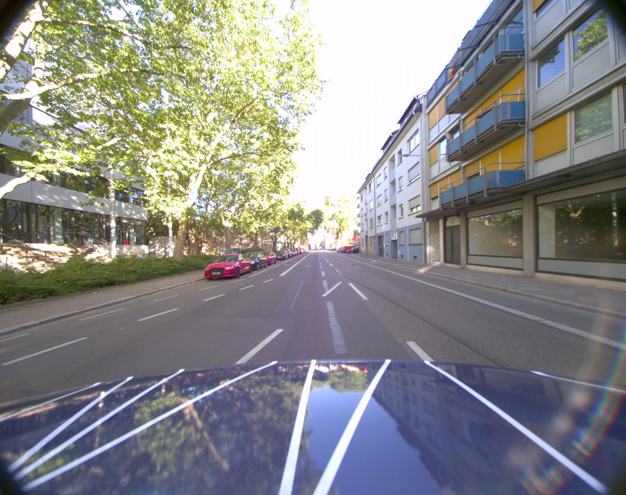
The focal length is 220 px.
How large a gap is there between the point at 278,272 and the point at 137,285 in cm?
775

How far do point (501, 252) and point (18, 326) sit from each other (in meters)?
19.6

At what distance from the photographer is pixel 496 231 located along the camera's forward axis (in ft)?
41.8

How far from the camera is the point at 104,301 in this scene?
7.77 m

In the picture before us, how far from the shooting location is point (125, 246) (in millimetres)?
24585

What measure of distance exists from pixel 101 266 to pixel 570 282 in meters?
19.0

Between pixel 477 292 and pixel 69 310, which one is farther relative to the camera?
pixel 477 292

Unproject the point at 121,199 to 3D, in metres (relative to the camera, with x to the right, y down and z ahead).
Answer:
(-21.57, -5.66, 24.59)

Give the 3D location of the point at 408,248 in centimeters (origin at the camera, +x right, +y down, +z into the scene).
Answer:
(899, -10, 2106)

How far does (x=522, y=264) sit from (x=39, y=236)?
31497 millimetres

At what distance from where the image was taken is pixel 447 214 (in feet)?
47.8

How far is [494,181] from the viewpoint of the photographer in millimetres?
9017

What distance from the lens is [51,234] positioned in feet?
53.1

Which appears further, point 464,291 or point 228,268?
point 228,268

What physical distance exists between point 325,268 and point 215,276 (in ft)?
27.1

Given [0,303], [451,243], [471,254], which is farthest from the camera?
[451,243]

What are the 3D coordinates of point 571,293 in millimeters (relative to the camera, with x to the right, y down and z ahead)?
(8101, 1366, 6927)

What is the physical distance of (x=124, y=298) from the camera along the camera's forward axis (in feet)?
26.6

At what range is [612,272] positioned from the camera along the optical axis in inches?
257

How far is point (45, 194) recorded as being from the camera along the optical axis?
1743 cm

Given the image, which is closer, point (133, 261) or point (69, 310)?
point (69, 310)

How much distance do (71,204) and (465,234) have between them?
30955 millimetres

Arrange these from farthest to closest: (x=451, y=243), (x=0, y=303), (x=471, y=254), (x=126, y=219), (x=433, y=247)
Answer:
(x=126, y=219), (x=433, y=247), (x=451, y=243), (x=471, y=254), (x=0, y=303)
